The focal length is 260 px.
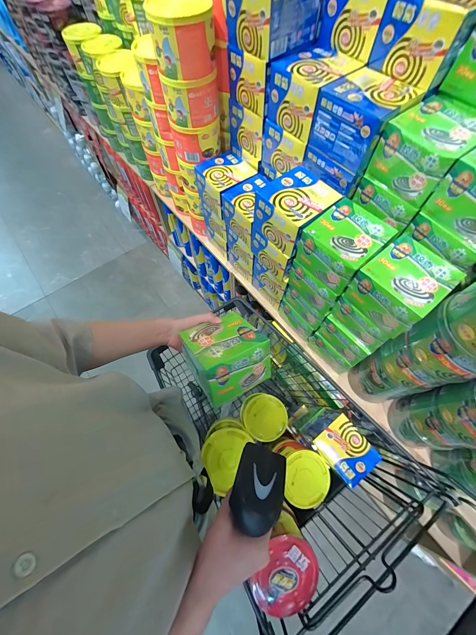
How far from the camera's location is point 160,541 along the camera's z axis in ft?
0.884

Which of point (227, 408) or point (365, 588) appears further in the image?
point (227, 408)

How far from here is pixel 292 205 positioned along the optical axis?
1.756 ft

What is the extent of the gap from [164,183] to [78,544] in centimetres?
118.3

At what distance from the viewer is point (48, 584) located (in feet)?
0.560

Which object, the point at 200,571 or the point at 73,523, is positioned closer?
the point at 73,523

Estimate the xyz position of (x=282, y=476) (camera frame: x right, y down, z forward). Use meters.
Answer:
(0.062, 0.223, 0.358)

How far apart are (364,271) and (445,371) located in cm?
22.2

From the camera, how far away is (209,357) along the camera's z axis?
0.449 meters

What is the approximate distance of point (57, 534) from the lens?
0.621 ft

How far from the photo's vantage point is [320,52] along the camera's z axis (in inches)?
21.11

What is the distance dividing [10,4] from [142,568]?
231.4cm

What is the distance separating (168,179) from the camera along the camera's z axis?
1.055 meters

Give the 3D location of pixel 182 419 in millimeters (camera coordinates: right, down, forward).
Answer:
(-120, 220, 551)

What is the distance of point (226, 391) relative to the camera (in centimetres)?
47.5

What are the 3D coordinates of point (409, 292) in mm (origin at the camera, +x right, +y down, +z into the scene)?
(301, -43, 448)

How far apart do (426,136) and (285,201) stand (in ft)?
0.813

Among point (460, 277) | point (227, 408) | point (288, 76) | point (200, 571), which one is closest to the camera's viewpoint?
point (200, 571)

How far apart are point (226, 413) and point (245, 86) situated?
1.015 meters

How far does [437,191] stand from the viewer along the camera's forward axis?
44.7 centimetres

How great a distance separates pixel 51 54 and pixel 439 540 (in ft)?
8.432

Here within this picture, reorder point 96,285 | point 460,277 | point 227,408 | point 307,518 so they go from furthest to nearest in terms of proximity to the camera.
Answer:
point 96,285 → point 227,408 → point 307,518 → point 460,277

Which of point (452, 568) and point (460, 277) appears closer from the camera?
point (460, 277)
